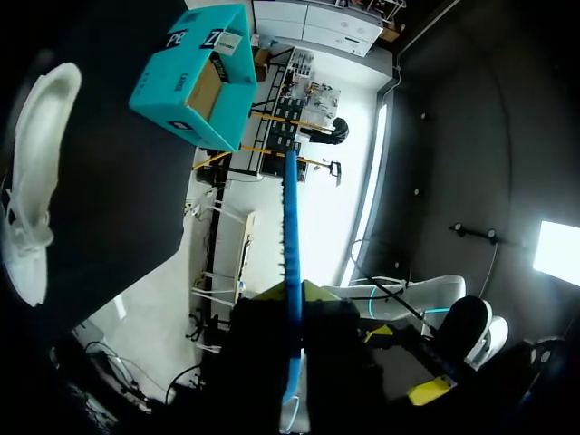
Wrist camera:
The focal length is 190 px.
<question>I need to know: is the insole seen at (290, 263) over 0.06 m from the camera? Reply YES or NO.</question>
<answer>YES</answer>
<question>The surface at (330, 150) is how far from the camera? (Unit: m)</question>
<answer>about 3.02 m</answer>
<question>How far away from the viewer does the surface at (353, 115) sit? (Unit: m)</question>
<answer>about 3.02 m</answer>
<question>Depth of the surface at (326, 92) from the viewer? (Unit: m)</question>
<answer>about 2.94 m</answer>
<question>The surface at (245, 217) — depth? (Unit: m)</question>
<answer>about 3.02 m</answer>
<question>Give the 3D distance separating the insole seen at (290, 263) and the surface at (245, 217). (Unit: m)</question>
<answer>about 3.05 m</answer>
